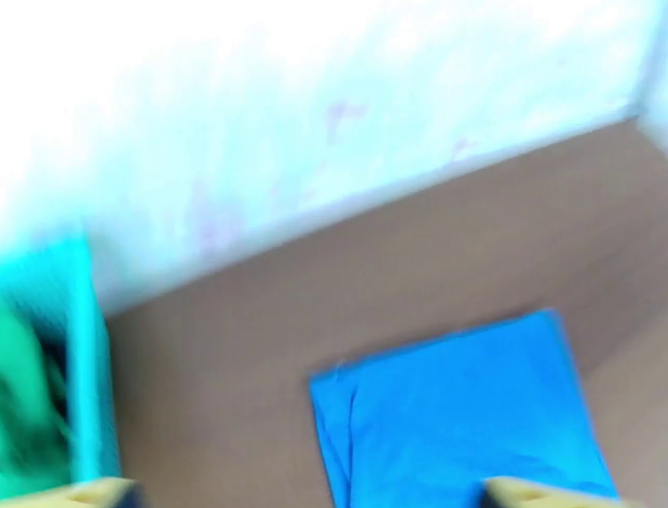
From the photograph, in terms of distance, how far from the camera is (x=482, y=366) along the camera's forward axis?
362mm

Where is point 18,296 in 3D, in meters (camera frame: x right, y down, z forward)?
(-0.318, 0.037, 0.357)

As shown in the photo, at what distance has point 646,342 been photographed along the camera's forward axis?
0.355m

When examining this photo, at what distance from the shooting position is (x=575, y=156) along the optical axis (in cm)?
51.6

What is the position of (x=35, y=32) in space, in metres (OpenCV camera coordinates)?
(-0.219, -0.172, 0.236)

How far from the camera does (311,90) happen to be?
1.285 feet

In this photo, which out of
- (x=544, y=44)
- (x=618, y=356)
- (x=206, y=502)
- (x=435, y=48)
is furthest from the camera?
(x=544, y=44)

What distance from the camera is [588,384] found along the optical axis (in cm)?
34.0

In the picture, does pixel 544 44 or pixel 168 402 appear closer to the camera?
pixel 168 402

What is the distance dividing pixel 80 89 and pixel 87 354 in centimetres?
20.9

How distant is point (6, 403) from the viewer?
28.6 centimetres

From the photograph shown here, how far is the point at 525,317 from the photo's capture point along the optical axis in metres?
0.385

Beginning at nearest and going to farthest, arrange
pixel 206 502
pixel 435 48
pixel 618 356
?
1. pixel 206 502
2. pixel 618 356
3. pixel 435 48

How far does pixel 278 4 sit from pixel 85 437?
0.356m

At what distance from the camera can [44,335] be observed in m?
0.393

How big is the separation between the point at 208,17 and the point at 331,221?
0.827 ft

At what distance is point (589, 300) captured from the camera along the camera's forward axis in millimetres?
391

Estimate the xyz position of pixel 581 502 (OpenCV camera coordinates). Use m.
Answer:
(0.052, 0.049, 0.068)

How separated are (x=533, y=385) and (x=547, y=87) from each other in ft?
1.285

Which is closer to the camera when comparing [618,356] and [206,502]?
[206,502]

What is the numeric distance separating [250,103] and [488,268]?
27.6 centimetres

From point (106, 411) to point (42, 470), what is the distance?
84mm
